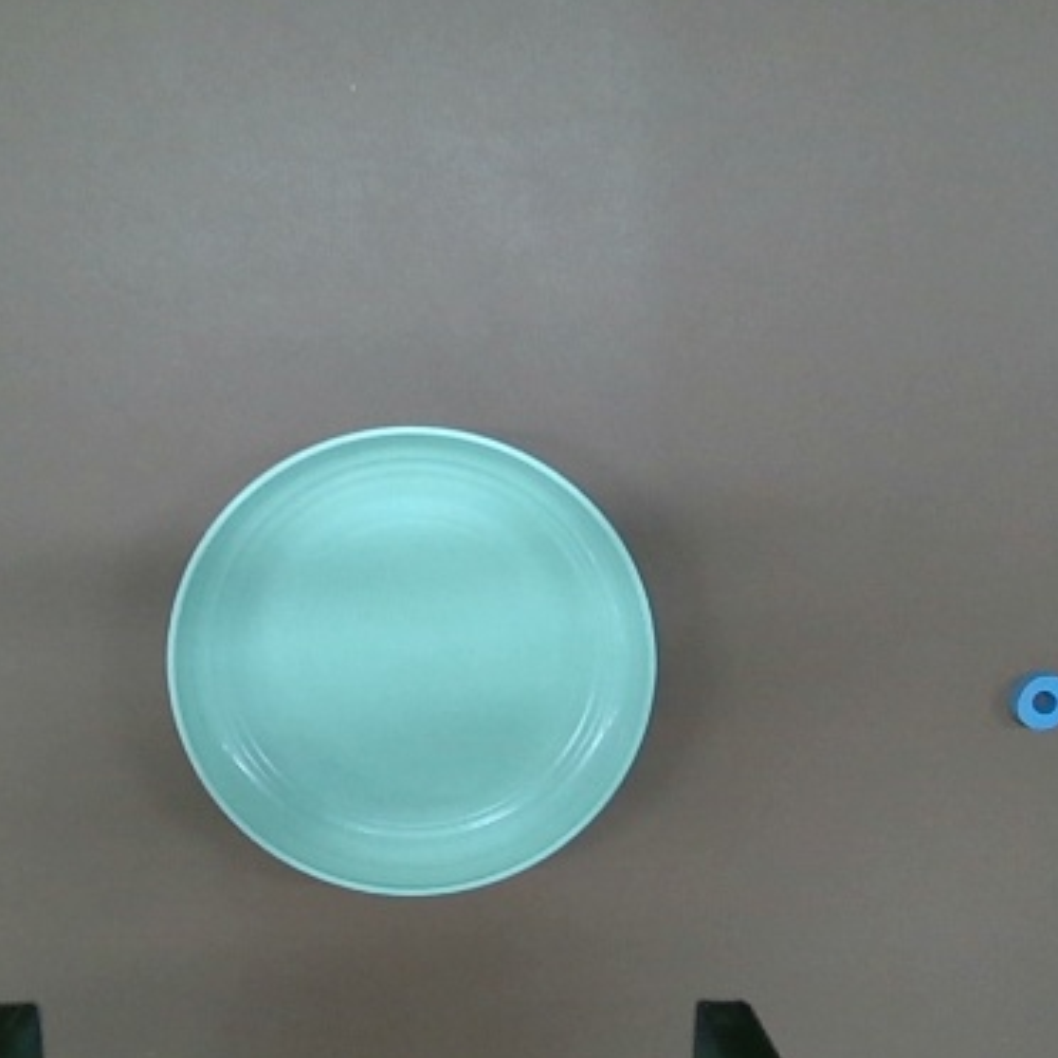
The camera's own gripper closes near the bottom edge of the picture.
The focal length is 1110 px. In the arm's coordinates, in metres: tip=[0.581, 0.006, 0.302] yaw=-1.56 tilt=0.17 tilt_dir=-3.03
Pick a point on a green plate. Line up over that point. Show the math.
Green plate: pixel (410, 641)
Going straight down, the gripper lands at: (403, 574)
Error right in the picture ≈ 0.002 m
Error up in the picture ≈ -0.028 m
Picture right, in the arm's axes = (cos(yaw), sin(yaw)) = (cos(-1.56), sin(-1.56)) = (0.011, -1.000)
Picture up, in the arm's axes = (-sin(yaw), cos(yaw)) = (1.000, 0.011)
Move = error right * picture right + error up * picture up = 0.002 * (0.011, -1.000) + (-0.028) * (1.000, 0.011) = (-0.028, -0.002) m
Target = tip + move = (0.581, 0.006) + (-0.028, -0.002) = (0.553, 0.004) m
Distance to move = sqrt((-0.028)^2 + (-0.002)^2) = 0.028 m
Already lined up (within 0.02 m)? 0.028 >= 0.02, so no
